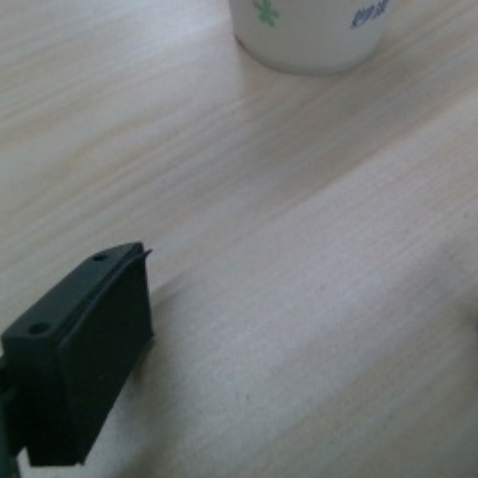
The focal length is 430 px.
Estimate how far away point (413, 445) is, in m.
0.089
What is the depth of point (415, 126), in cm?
13.1
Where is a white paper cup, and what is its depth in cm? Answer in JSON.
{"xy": [309, 36], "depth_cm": 13.0}
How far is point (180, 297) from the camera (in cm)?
10.4
